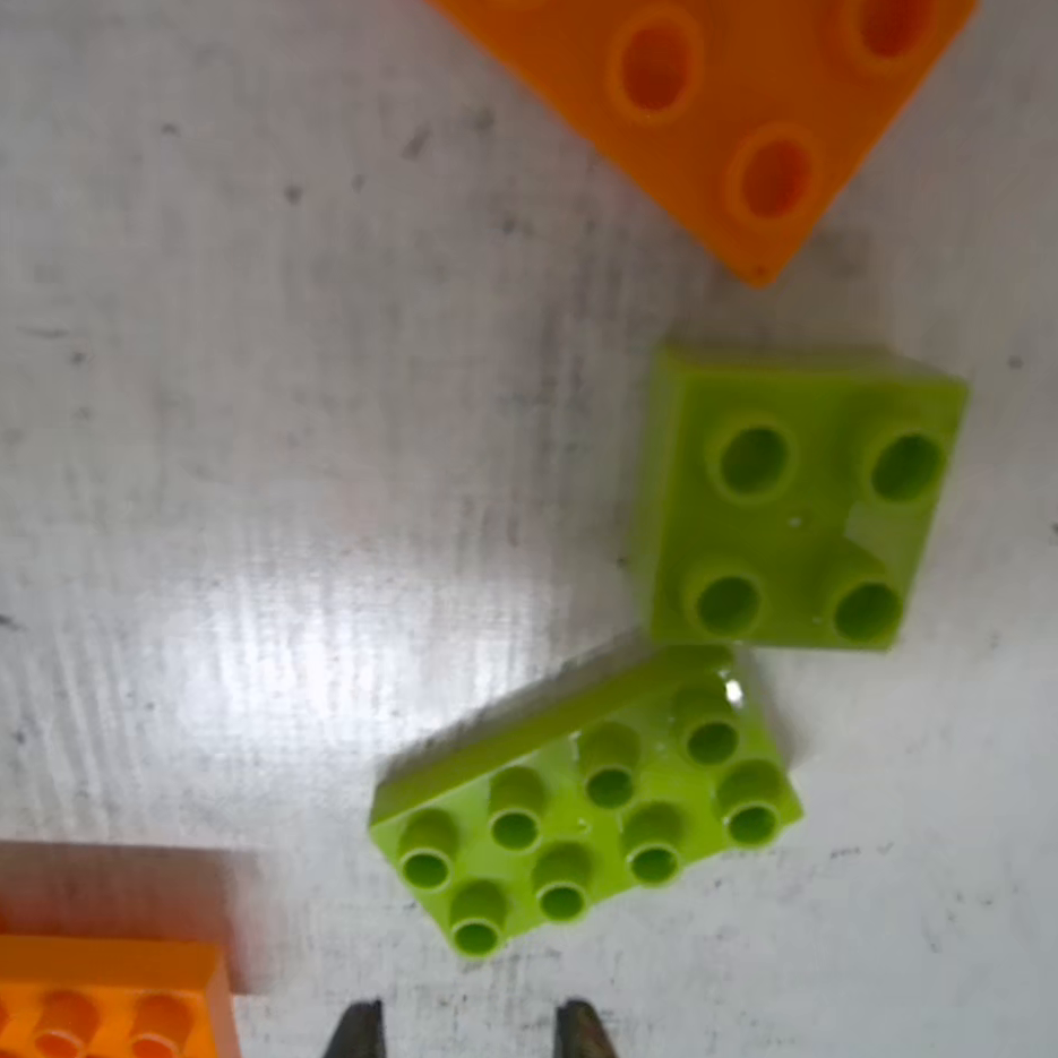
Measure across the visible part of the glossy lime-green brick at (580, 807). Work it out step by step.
Real size: about 3.4 cm
Endpoints: (537, 714), (621, 892)
Size in pixels = sqrt((621 - 537)^2 + (892 - 714)^2) = 197 px
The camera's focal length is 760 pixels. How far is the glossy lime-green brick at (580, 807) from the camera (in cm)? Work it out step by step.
Distance = focal length * real size / size in pixels = 760 * 3.4 / 197 = 13.1 cm
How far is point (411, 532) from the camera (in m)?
0.118
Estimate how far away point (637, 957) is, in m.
0.156
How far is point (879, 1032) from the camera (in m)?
0.165
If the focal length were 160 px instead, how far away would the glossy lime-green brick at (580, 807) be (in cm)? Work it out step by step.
Distance = focal length * real size / size in pixels = 160 * 3.4 / 197 = 2.8 cm
